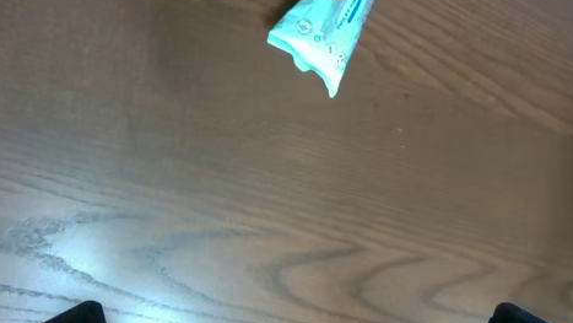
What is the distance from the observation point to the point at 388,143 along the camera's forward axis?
0.411m

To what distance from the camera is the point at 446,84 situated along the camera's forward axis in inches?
16.90

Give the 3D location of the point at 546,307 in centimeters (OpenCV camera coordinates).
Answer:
(34.9, 19.6, 51.2)

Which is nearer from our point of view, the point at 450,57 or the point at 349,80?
the point at 349,80

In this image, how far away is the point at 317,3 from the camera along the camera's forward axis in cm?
34.3

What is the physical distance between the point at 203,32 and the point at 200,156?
0.343 ft

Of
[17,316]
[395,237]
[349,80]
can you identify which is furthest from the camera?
[395,237]

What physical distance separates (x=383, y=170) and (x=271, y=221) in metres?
0.129

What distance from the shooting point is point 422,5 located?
1.351 feet

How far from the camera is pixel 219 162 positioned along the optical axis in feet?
1.167

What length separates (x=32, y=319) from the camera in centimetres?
31.6

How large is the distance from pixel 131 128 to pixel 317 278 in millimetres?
224

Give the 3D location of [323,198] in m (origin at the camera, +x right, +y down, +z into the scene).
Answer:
(0.036, 0.037, 0.391)

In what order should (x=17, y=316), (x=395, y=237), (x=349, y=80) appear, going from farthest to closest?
1. (x=395, y=237)
2. (x=349, y=80)
3. (x=17, y=316)

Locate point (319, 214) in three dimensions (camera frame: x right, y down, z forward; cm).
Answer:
(3.3, 5.2, 39.2)

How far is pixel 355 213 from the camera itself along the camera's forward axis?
40.5 centimetres

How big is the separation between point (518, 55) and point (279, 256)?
1.173 feet

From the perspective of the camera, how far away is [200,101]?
346mm

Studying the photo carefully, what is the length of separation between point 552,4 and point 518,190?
8.82 inches

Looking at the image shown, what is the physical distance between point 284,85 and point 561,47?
36.1cm

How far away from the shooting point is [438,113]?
429 millimetres

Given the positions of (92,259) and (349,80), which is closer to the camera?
(92,259)

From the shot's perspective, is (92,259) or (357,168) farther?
(357,168)
